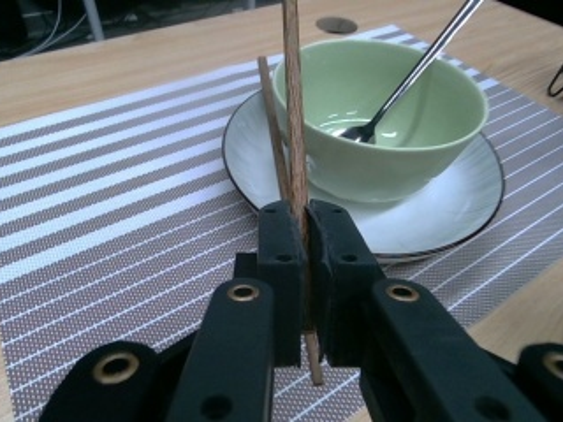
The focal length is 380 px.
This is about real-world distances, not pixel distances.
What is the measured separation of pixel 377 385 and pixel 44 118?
1.294ft

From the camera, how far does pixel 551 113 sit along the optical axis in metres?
0.428

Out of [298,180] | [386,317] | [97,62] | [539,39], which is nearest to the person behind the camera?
[386,317]

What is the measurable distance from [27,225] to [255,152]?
0.184 metres

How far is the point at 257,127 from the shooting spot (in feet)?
1.113

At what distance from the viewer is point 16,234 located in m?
0.264

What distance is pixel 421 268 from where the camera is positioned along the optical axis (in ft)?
0.929

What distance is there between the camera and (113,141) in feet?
1.125

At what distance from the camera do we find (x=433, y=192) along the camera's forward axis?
0.322 meters

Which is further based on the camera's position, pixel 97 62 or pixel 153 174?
pixel 97 62

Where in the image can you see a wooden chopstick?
[291,90]

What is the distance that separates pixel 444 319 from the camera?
0.217ft

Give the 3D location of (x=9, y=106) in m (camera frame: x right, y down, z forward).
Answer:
(-0.270, -0.104, 0.363)

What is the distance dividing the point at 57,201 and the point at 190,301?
141 millimetres

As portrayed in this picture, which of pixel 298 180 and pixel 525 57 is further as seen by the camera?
pixel 525 57

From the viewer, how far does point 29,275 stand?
244 millimetres

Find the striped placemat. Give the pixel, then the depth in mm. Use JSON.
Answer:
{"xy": [108, 201], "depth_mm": 294}

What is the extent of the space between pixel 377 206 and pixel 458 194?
0.062m

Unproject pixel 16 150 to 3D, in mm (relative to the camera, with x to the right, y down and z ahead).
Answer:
(-233, -53, 323)
